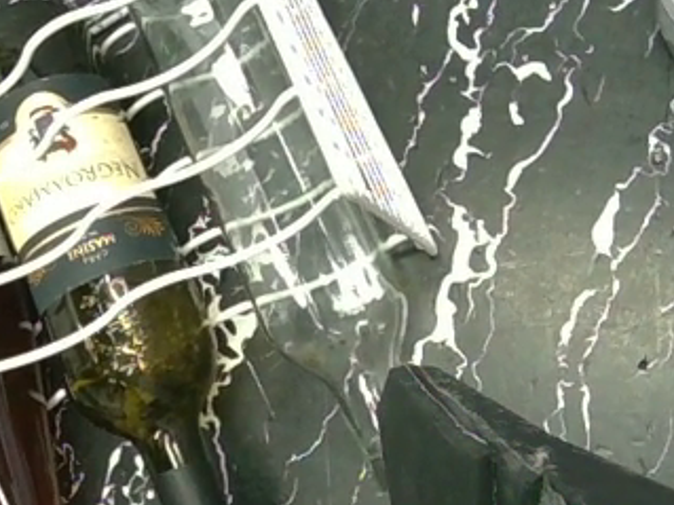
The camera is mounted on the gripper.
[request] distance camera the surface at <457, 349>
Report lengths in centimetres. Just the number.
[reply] 42.5
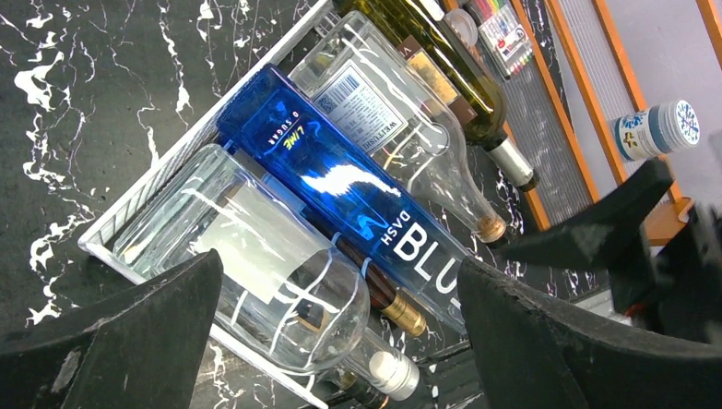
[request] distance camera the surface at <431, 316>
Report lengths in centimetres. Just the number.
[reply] 53.7
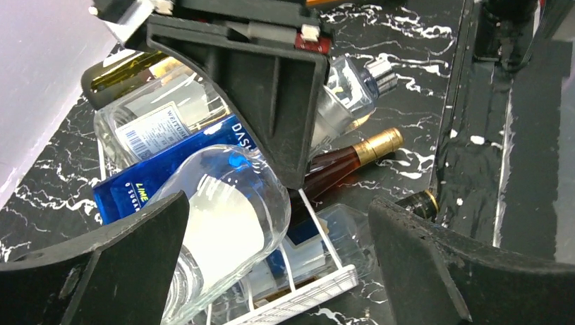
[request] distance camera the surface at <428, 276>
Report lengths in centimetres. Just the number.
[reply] 9.0
